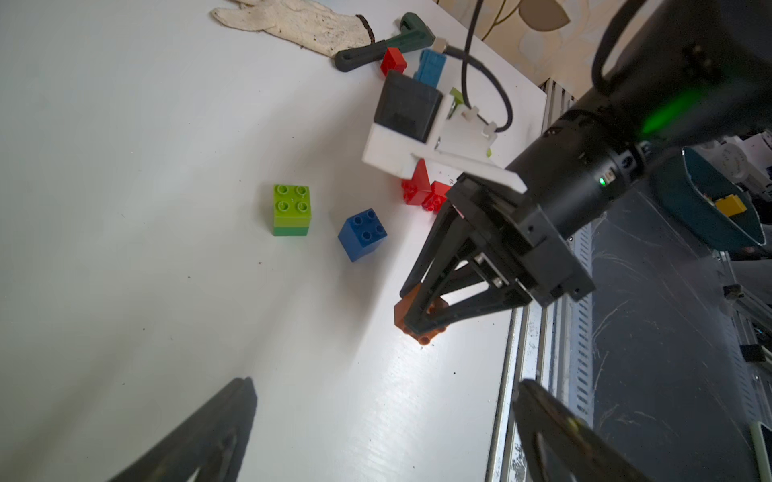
the blue brick at (362, 234) L/R of the fingertips = left
the lime-on-green brick at (291, 209) horizontal side vs hand = left
depth at the lime-on-green brick at (291, 209) (inches) = 9.5
the blue brick at (362, 234) forward offset from fingertips along the approach axis (inches) = 6.6
